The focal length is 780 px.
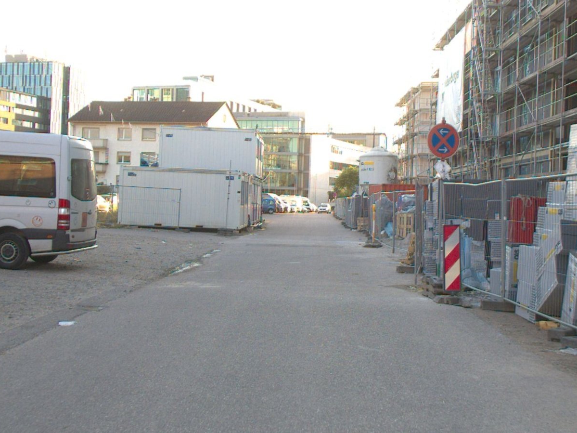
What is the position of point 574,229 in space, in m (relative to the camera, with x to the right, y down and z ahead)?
(3.70, 0.17, 9.90)

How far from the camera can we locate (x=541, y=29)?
32065mm

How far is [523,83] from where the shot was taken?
110 ft

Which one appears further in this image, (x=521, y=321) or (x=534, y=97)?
(x=534, y=97)

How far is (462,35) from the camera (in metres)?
46.8

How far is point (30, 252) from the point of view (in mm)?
15854

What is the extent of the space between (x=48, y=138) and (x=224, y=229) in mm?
22247

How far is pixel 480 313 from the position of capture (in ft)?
38.5

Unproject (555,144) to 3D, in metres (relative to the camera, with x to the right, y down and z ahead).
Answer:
(11.11, -2.87, 31.89)

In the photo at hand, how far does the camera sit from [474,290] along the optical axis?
14.1 meters

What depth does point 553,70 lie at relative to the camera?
29933 millimetres

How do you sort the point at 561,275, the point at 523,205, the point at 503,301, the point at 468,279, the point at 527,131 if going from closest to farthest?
the point at 561,275
the point at 503,301
the point at 468,279
the point at 523,205
the point at 527,131

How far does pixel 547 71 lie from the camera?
30.2 metres

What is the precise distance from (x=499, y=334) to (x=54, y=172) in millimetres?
9493

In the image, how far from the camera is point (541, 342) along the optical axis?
356 inches

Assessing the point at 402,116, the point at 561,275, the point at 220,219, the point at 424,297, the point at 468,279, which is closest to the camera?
the point at 561,275

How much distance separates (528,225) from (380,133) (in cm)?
4186

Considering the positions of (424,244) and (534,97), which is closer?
(424,244)

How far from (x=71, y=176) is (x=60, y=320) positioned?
18.8ft

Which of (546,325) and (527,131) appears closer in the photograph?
(546,325)

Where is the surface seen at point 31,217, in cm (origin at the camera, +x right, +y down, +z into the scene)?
(-505, 2, 1548)

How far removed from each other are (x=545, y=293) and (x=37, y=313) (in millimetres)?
6945

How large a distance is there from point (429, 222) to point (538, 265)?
21.9ft
